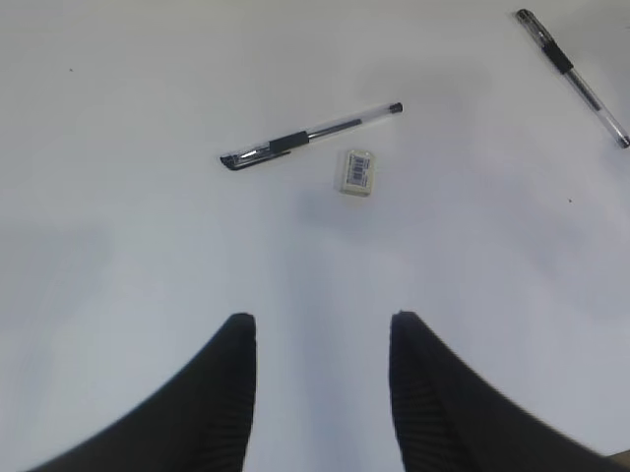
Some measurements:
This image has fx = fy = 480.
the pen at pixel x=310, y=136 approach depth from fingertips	0.27m.
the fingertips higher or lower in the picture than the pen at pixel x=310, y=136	Lower.
